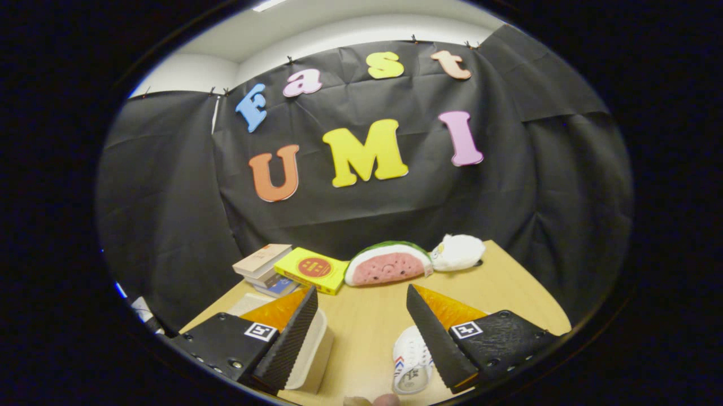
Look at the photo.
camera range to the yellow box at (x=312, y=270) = 59.0 centimeters.
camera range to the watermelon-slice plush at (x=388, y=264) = 54.1 centimeters.
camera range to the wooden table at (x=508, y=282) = 36.1 centimeters.
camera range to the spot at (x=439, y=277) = 52.5 centimeters.
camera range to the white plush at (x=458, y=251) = 51.3 centimeters.
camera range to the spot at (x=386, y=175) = 80.0 centimeters.
